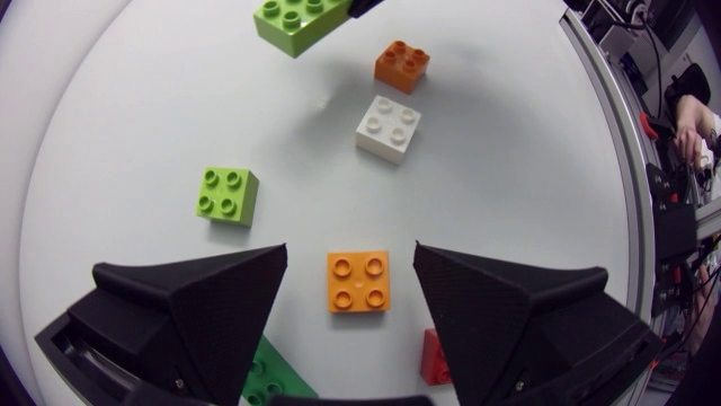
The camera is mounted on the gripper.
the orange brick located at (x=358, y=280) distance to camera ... 12.2 centimetres
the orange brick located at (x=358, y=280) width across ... 3.1 centimetres
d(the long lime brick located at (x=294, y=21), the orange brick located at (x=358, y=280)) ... 13.0 centimetres
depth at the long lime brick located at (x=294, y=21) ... 10.3 centimetres
